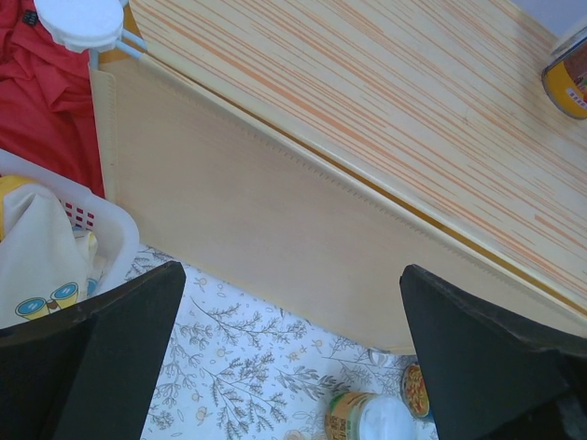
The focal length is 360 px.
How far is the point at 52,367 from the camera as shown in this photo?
0.075m

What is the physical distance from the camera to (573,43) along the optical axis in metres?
0.331

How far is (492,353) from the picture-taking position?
76mm

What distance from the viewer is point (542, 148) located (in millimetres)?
303

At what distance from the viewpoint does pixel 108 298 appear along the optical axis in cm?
10.5

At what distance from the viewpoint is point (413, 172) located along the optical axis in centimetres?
22.6

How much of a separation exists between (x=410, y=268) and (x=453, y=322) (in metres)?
0.045

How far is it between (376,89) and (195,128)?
120 mm

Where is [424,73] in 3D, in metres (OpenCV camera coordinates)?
(0.098, -0.110, 0.271)

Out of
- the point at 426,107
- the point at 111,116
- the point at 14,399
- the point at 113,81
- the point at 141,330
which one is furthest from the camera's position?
the point at 426,107

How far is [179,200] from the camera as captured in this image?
0.305 m

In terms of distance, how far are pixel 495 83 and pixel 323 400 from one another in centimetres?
40.6

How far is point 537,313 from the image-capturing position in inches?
10.36

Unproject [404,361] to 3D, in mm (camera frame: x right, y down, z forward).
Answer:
(166, 211, 534)

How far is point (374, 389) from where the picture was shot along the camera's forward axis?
0.497 metres

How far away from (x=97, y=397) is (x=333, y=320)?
378 millimetres

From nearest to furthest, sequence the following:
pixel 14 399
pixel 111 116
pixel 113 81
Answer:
pixel 14 399 < pixel 113 81 < pixel 111 116

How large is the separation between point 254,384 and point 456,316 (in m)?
0.393

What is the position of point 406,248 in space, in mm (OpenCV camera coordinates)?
(78, 20, 248)

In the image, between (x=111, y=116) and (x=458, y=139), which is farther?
(x=458, y=139)

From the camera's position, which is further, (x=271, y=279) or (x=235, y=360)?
(x=235, y=360)

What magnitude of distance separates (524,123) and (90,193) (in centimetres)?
39.1

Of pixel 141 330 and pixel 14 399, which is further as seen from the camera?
pixel 141 330
